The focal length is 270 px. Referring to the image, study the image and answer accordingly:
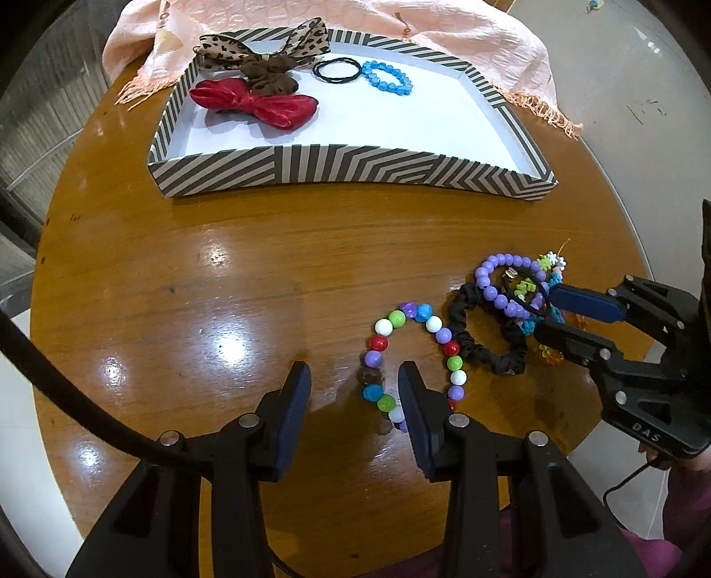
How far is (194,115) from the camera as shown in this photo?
0.161 meters

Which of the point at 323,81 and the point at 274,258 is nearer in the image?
the point at 274,258

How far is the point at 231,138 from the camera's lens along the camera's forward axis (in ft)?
0.536

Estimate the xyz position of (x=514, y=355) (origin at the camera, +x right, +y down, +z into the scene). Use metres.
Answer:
(0.106, 0.038, 0.158)

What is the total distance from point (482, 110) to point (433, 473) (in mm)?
368

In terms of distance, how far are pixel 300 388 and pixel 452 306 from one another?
103 mm

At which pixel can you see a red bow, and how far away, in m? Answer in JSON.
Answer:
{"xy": [257, 104], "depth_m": 0.152}

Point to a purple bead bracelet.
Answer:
[481, 279]

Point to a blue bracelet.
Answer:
(386,77)

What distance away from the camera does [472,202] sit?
0.199 meters

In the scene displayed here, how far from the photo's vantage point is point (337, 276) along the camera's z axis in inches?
6.14

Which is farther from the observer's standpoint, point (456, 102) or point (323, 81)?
point (456, 102)

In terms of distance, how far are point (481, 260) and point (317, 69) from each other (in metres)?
0.243

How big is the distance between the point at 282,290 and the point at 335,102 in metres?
0.178

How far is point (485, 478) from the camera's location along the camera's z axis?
5.2 centimetres

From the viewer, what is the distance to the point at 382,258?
165 millimetres

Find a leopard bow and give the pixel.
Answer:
[305,44]

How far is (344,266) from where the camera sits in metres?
0.158

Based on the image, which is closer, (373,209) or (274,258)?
(274,258)

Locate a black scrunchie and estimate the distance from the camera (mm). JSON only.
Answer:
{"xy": [484, 355], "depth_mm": 148}

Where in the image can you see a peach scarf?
(467, 40)

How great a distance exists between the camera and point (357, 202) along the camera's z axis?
173mm

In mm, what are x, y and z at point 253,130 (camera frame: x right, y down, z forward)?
(-79, -129, 169)
